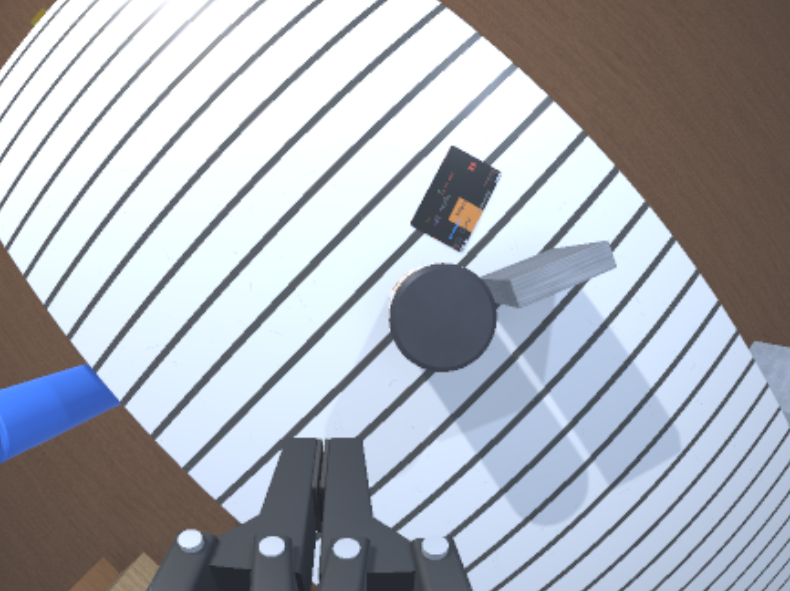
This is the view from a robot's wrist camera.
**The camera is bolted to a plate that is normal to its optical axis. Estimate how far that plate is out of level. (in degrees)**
3 deg

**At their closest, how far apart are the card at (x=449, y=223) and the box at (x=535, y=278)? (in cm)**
2.8 centimetres

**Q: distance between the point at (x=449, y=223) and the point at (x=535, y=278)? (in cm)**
13.2 centimetres

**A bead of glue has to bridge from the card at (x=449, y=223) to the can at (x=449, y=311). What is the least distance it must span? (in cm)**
2.1 centimetres

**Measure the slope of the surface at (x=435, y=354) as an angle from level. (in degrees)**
1 deg

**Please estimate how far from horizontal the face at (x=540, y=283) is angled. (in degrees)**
0 deg

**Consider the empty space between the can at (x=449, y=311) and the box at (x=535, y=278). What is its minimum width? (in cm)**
1.2 centimetres

